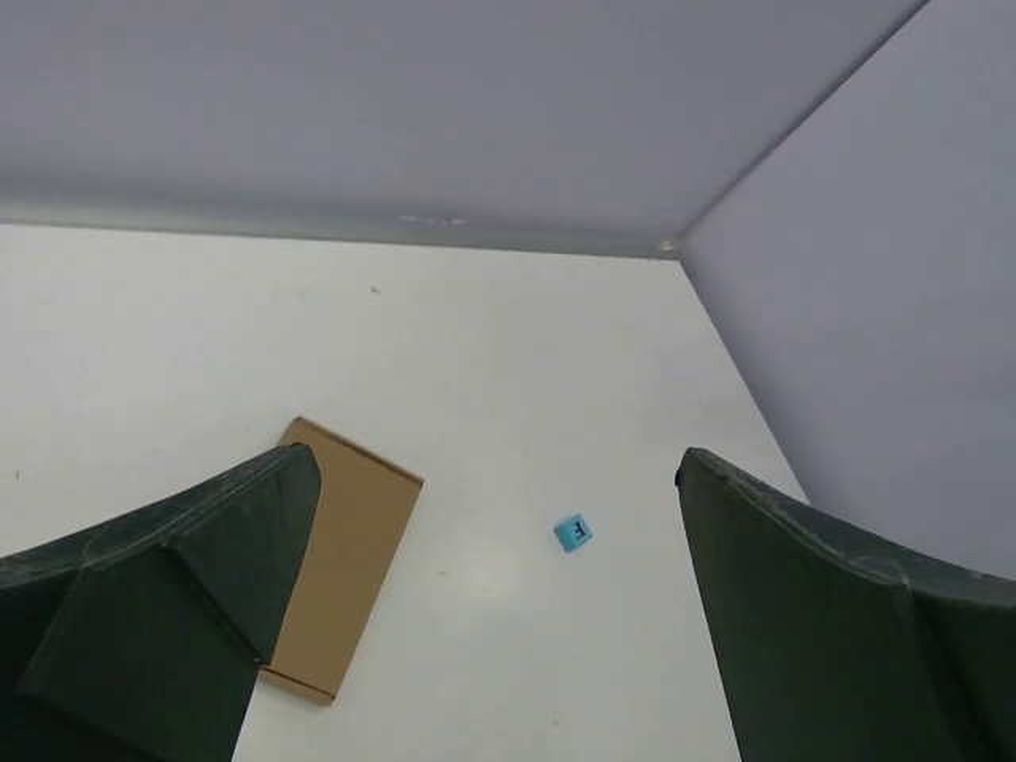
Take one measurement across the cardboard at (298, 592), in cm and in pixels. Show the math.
Physical size ≈ 20.3 cm
Opposite edges: (264, 678), (358, 445)
Apparent size = √((358 − 264)² + (678 − 445)²) = 251 px
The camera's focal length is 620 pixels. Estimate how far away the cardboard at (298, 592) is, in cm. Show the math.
Distance = focal length × physical size / apparent size = 620 × 20.3 / 251 = 50.1 cm
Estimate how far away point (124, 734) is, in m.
0.08
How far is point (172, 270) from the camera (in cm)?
60.5
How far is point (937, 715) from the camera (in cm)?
6.4
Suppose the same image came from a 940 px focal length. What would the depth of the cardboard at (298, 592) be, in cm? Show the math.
Distance = focal length × physical size / apparent size = 940 × 20.3 / 251 = 76.0 cm
